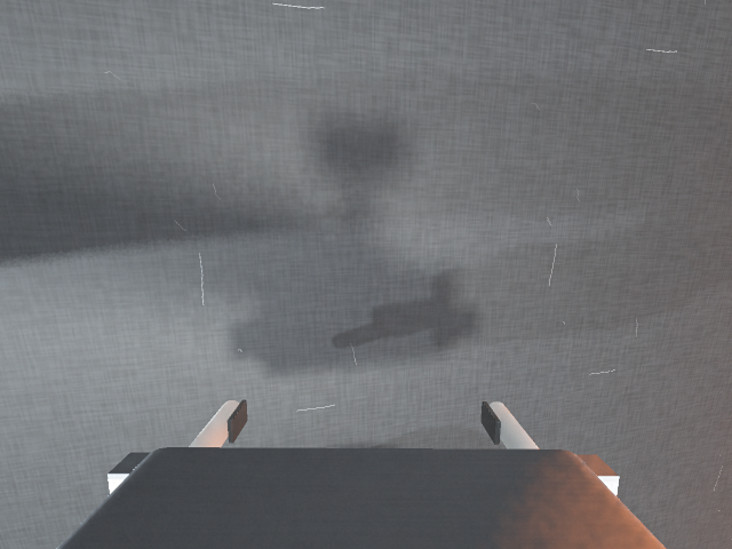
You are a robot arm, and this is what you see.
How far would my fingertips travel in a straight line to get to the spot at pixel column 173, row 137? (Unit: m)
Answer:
Roughly 0.164 metres.
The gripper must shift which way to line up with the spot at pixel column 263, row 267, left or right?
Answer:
Left, no doubt.
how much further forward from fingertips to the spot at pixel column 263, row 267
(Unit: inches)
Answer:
Still 1.7 inches.
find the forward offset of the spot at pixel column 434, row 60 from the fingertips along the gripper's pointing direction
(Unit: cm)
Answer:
The spot at pixel column 434, row 60: 5.3 centimetres.
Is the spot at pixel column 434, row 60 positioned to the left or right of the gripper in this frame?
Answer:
right
